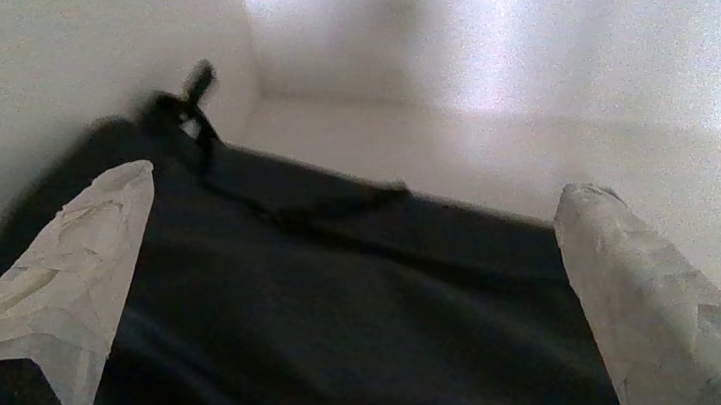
What's the depth of the point at <386, 242> in this frame?
The depth is 0.32 metres.
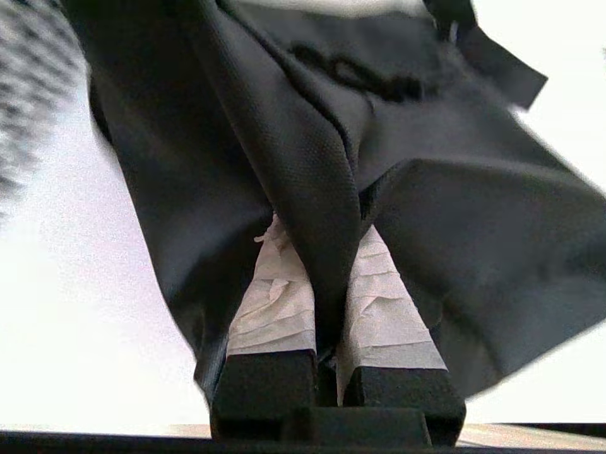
What's the depth of the point at <114, 395> in this frame?
The depth is 0.24 metres.
